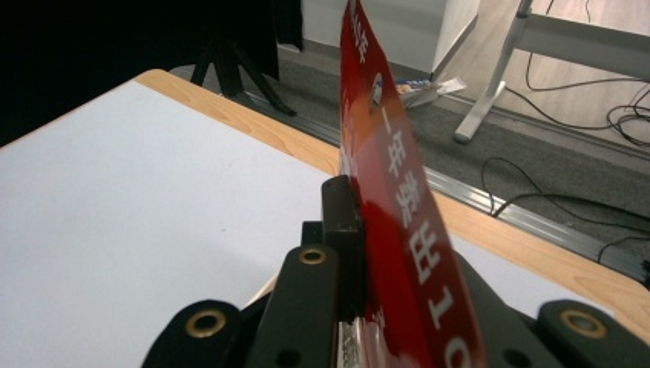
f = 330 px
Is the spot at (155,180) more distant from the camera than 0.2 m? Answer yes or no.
yes
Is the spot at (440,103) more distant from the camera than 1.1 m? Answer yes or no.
yes
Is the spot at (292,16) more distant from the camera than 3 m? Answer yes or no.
no
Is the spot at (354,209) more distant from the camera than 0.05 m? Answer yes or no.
yes
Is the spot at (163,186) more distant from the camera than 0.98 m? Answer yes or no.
no
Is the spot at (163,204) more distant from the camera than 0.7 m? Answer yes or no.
no
